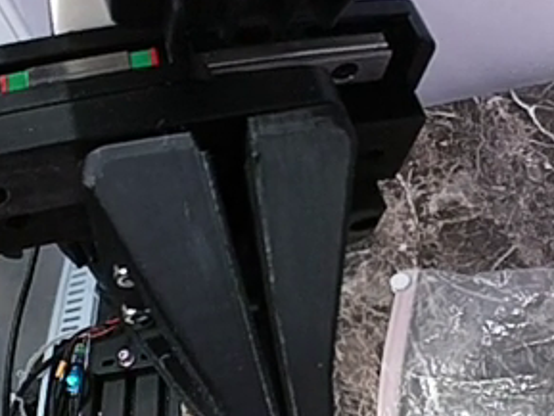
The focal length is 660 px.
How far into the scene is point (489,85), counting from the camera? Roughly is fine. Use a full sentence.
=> From the viewpoint of this photo, point (489,85) is 692 millimeters away.
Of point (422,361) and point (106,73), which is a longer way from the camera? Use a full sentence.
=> Of the two, point (422,361) and point (106,73), the farther is point (422,361).
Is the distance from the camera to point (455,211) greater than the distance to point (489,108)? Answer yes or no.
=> no
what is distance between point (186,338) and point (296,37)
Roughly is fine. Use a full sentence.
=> The segment joining point (186,338) and point (296,37) has a length of 60 millimeters.
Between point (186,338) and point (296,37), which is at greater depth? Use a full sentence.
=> Of the two, point (186,338) and point (296,37), the farther is point (296,37).
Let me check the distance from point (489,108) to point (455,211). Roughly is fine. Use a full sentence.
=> A straight line from point (489,108) to point (455,211) would be 153 millimeters long.
